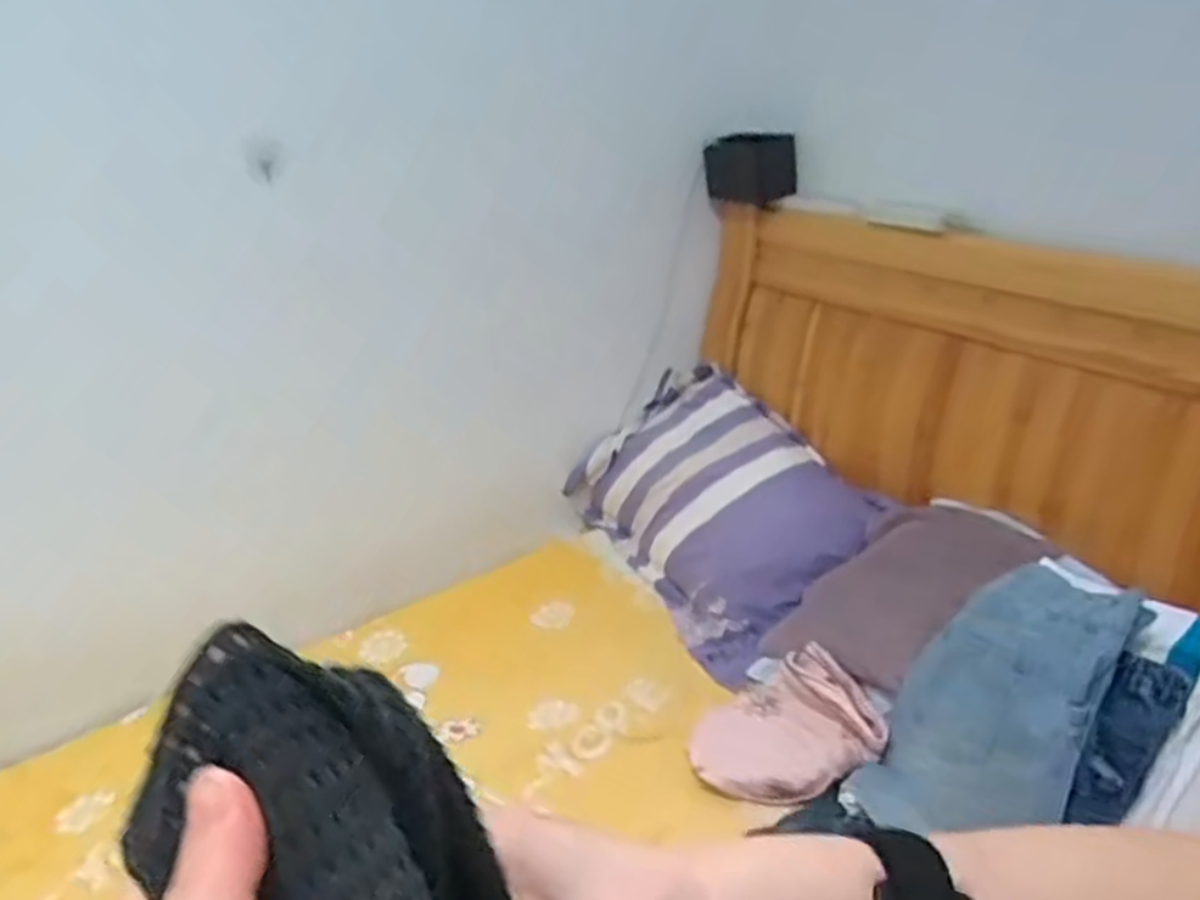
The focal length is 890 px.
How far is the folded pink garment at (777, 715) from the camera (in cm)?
121.2
